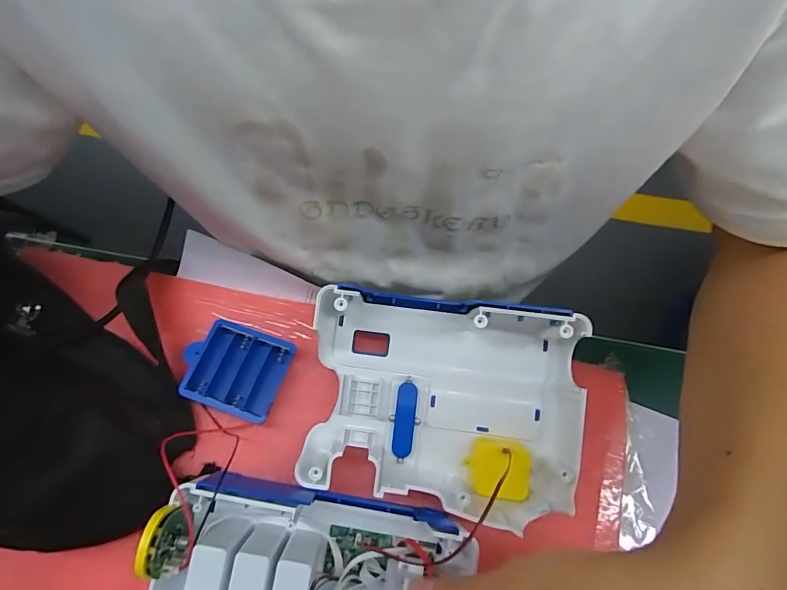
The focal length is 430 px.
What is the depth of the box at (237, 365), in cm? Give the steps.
Edges: (184, 351), (281, 385)
True size ≈ 7.8 cm
Size in pixels = sqrt((281 - 184)^2 + (385 - 351)^2) = 103 px
Distance from the camera = focal length * true size / size in pixels = 430 * 7.8 / 103 = 32.6 cm
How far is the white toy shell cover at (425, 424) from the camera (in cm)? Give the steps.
Edges: (306, 434), (581, 464)
True size ≈ 19.3 cm
Size in pixels = sqrt((581 - 306)^2 + (464 - 434)^2) = 277 px
Distance from the camera = focal length * true size / size in pixels = 430 * 19.3 / 277 = 30.0 cm
